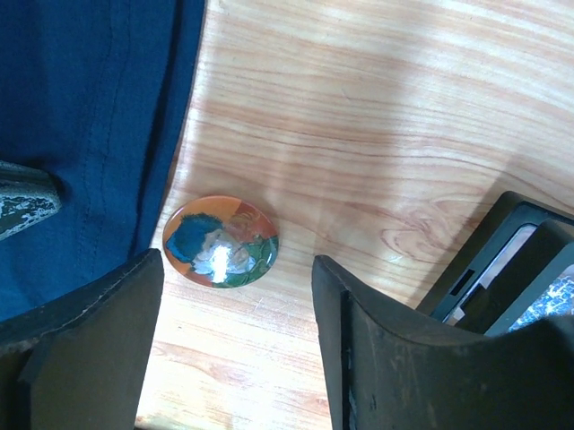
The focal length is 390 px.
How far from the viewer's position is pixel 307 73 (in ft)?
0.394

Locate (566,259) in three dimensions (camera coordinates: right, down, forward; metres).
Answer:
(0.077, 0.012, 0.113)

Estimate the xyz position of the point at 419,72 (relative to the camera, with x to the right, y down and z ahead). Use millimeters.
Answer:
(40, -43, 120)

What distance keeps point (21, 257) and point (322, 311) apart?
128 millimetres

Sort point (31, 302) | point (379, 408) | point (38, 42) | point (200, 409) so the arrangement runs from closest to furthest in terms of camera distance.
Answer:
point (379, 408), point (38, 42), point (31, 302), point (200, 409)

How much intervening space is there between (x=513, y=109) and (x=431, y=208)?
0.128 ft

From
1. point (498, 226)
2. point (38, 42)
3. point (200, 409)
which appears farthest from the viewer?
point (200, 409)

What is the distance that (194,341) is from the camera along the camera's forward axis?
0.577 feet

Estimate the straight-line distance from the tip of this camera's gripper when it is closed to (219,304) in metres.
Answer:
0.029

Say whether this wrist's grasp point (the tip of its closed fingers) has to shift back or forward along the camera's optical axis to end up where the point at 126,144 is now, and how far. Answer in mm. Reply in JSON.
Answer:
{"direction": "back", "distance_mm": 20}

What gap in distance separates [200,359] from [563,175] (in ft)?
0.533

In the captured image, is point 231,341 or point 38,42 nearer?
point 38,42

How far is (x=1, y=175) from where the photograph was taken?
11.5cm

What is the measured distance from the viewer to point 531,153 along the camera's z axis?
13.1cm

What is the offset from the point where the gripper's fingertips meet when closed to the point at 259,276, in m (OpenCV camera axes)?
(0.009, 0.007, 0.001)

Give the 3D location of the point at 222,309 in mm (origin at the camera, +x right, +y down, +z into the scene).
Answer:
(-28, 41, 166)

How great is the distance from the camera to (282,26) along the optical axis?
0.114m

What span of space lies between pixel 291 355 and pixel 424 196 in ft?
0.303

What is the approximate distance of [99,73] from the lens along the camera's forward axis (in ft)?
0.389

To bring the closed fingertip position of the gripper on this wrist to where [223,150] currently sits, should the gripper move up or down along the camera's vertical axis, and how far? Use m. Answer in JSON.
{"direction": "up", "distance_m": 0.040}

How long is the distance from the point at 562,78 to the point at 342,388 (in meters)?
0.109

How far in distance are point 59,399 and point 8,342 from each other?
0.017 m

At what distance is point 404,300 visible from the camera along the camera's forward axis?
160 millimetres

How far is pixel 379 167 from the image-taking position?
5.27 inches

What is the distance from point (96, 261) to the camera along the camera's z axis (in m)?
0.153

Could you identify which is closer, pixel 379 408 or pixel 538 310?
pixel 379 408

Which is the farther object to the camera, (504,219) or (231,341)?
(231,341)
